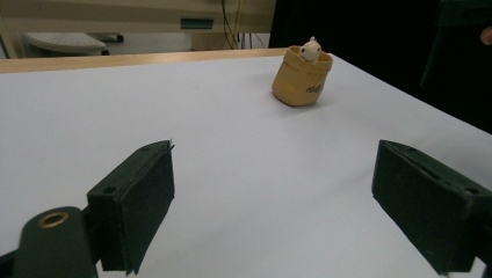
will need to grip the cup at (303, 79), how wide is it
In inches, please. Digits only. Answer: 2.8
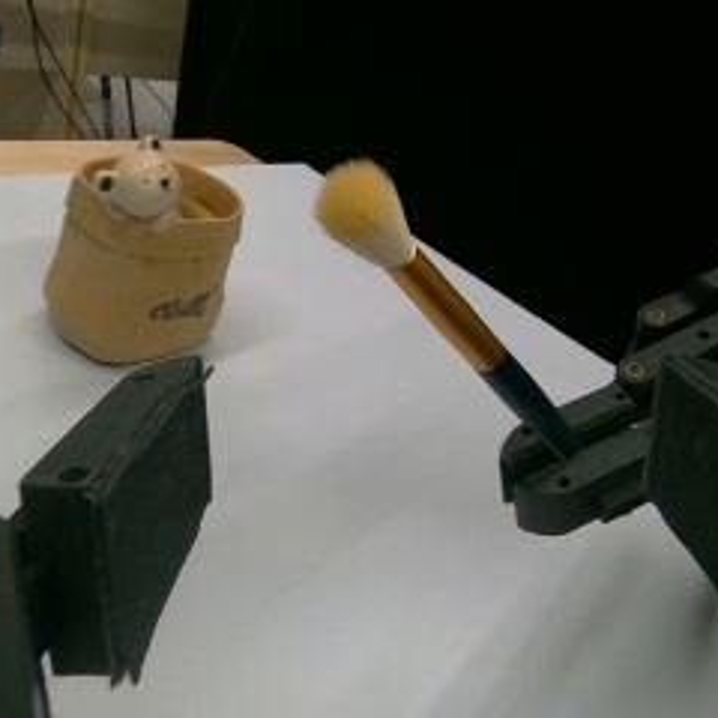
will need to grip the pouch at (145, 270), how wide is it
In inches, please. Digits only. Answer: 2.9
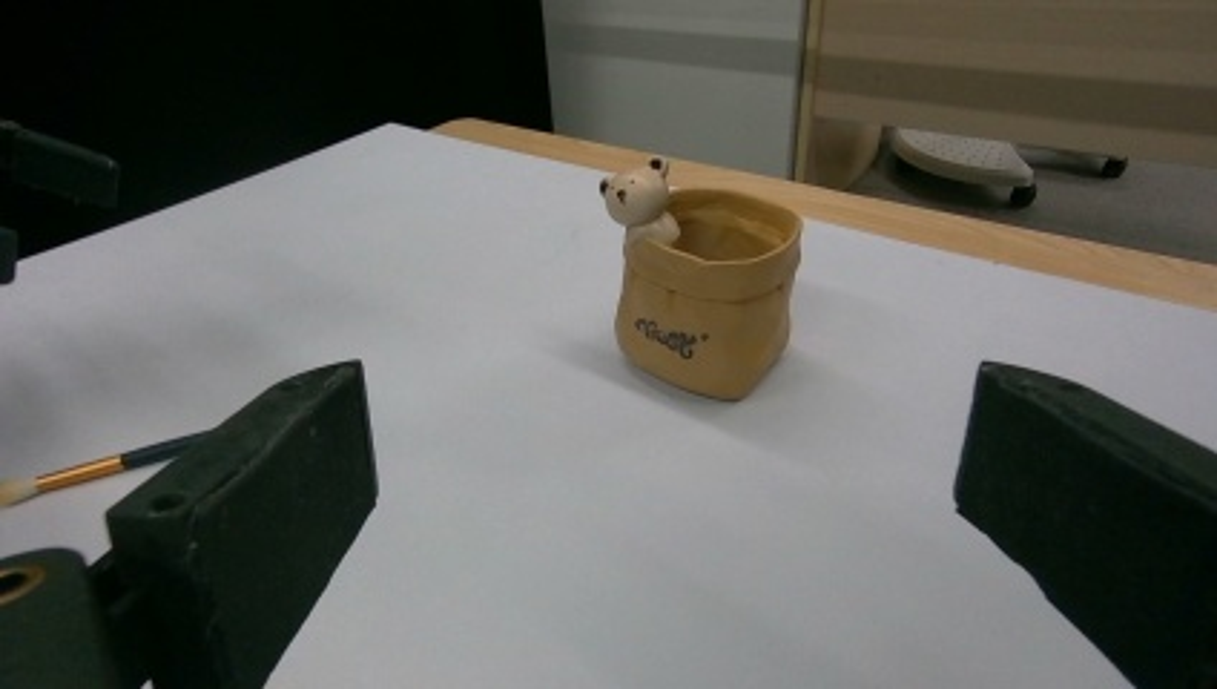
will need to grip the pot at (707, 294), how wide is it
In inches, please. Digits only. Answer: 2.9
